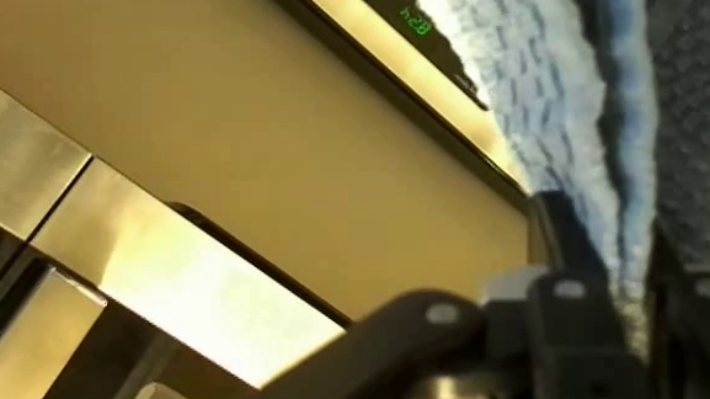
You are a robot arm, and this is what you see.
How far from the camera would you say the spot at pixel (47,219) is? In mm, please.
The depth is 507 mm.
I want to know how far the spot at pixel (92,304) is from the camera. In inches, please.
Somewhere near 20.0 in.
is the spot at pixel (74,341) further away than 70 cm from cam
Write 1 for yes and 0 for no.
0
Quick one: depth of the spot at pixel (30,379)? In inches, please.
Approximately 19.7 in.
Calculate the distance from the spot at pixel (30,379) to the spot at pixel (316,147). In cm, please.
About 47.9 cm.
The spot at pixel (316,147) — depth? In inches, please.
36.8 in or so.
